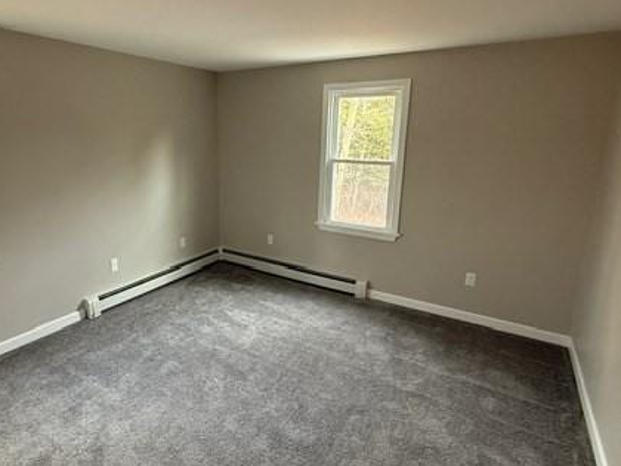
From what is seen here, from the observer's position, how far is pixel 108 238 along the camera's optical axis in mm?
3282

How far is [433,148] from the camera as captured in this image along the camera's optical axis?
11.3ft

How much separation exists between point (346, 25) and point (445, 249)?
2.10m

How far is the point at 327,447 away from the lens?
212 cm

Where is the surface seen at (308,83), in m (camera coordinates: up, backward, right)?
(1.54, -3.80, -0.05)

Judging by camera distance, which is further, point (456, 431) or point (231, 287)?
point (231, 287)

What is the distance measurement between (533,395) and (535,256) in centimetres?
109

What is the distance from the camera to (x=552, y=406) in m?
2.64

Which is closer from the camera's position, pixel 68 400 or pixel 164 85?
pixel 68 400

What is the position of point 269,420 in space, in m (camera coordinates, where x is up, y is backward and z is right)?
(-1.08, -2.25, -0.26)

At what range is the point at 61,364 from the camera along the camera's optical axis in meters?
2.50

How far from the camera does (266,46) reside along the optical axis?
294cm

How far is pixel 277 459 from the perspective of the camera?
1995mm

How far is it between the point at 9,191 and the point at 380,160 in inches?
123

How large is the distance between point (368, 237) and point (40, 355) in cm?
299

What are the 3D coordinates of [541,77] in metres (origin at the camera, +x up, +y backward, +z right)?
(1.16, -3.00, 1.65)

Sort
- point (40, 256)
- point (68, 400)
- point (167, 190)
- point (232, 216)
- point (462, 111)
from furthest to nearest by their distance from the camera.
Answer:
1. point (232, 216)
2. point (167, 190)
3. point (462, 111)
4. point (40, 256)
5. point (68, 400)

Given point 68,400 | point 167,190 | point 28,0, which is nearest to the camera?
point 28,0

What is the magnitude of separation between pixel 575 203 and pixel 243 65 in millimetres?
3160

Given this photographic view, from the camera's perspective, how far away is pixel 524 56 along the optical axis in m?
3.01

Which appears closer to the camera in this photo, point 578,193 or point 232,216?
point 578,193

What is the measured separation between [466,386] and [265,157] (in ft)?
9.27

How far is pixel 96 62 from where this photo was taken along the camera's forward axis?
288 cm
